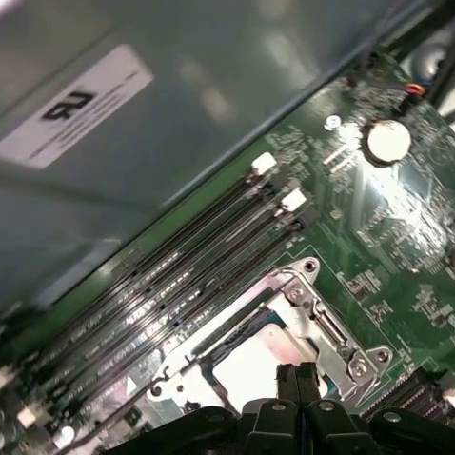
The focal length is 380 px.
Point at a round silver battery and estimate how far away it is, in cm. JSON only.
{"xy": [388, 140], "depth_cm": 17.7}
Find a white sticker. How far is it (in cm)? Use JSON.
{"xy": [69, 104], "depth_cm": 6.7}
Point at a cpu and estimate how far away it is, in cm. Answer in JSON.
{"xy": [250, 370], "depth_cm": 17.2}
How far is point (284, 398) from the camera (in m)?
0.119
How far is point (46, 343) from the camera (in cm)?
17.5
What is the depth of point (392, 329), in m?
0.182
